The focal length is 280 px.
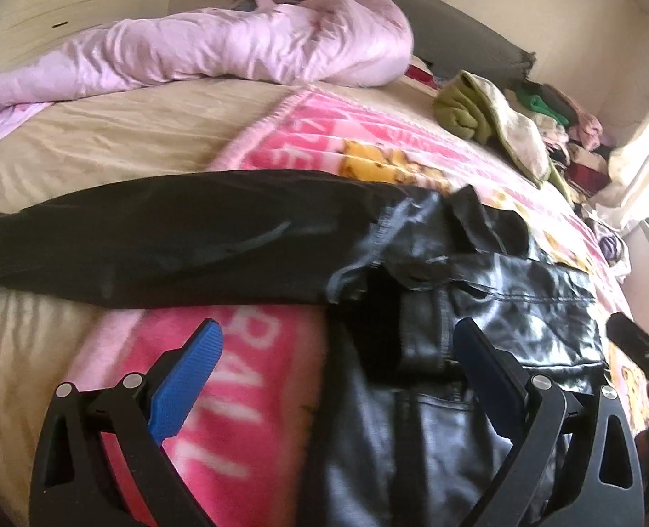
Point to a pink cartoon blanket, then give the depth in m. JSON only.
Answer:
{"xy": [319, 136], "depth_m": 0.391}

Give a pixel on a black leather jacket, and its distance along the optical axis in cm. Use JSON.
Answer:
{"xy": [475, 301], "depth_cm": 23.1}

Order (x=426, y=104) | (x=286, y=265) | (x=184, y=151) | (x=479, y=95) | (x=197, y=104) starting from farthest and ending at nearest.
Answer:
1. (x=426, y=104)
2. (x=479, y=95)
3. (x=197, y=104)
4. (x=184, y=151)
5. (x=286, y=265)

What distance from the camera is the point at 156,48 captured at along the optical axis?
0.369 m

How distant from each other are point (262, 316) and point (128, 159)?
278mm

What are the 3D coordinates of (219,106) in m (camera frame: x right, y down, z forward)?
(-0.202, -0.290, 0.447)

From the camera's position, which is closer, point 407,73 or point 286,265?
point 286,265

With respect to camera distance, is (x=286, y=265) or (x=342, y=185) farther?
(x=342, y=185)

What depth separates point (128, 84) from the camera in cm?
41.1

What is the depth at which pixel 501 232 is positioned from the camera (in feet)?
1.199

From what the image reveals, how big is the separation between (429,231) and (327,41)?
0.604m

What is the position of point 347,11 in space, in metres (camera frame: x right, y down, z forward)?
(0.060, -0.748, 0.593)

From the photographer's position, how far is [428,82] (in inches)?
50.98

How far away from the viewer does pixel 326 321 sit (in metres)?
0.215

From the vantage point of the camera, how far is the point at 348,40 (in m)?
0.582

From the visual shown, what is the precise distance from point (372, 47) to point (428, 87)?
83.0cm

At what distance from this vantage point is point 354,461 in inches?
5.39

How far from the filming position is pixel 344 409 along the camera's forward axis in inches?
6.24

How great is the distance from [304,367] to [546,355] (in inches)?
10.77
